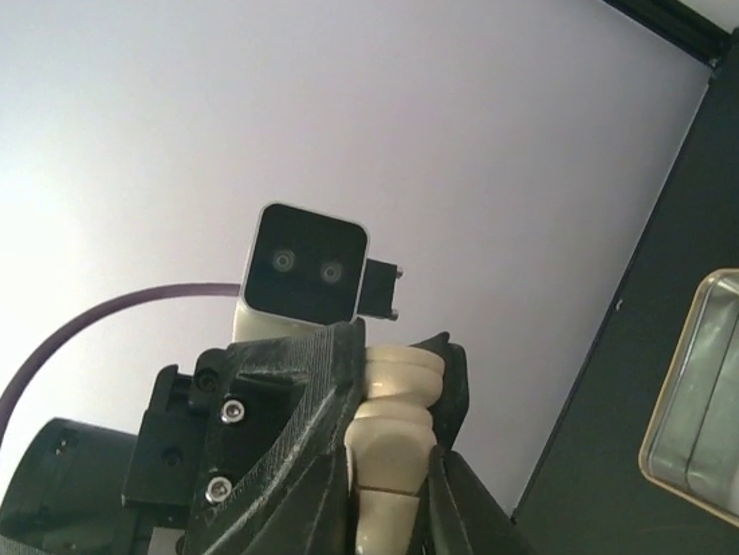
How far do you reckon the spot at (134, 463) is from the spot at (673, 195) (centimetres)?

62.8 cm.

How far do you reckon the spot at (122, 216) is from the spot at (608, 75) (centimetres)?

59.9 cm.

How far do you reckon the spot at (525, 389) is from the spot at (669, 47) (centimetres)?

47.1 cm.

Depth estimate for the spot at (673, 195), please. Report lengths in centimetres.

59.7 cm.

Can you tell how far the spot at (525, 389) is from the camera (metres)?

0.692 m.

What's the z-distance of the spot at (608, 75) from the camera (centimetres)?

65.2 cm.

